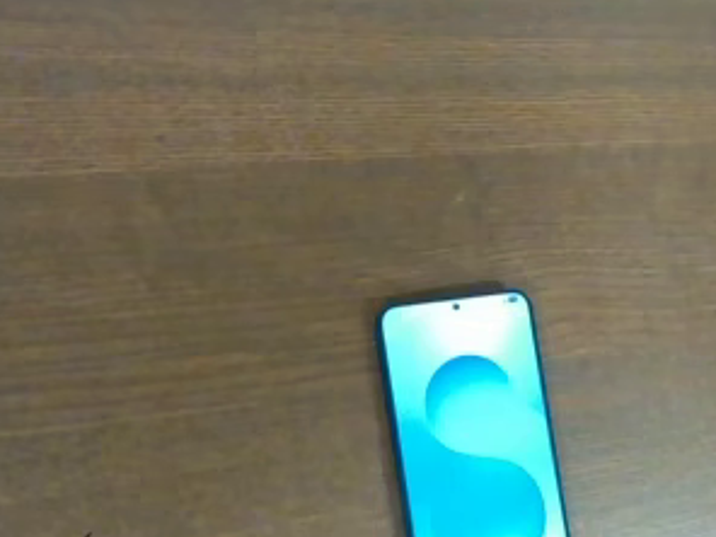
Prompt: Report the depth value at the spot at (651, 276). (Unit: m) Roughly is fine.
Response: roughly 0.40 meters

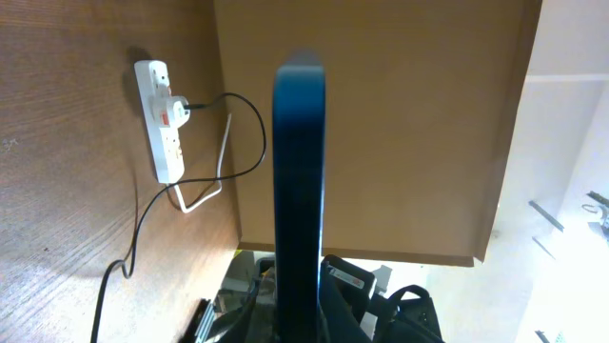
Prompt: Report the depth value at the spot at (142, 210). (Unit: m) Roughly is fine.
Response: roughly 0.50 meters

